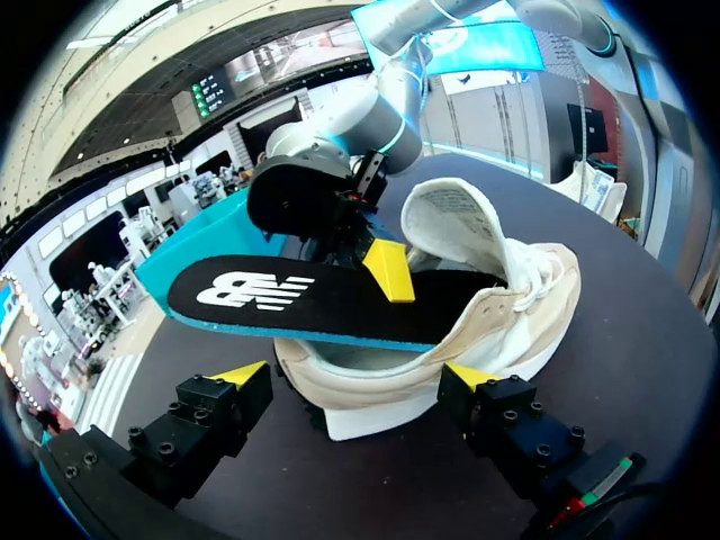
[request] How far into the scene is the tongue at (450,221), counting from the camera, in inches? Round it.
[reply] 6 in
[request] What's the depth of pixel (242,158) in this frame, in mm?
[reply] 6067 mm
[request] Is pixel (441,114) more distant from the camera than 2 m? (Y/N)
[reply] Y
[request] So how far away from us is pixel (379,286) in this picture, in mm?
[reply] 143 mm
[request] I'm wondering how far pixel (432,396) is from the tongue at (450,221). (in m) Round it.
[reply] 0.12 m
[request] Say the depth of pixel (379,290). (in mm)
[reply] 139 mm
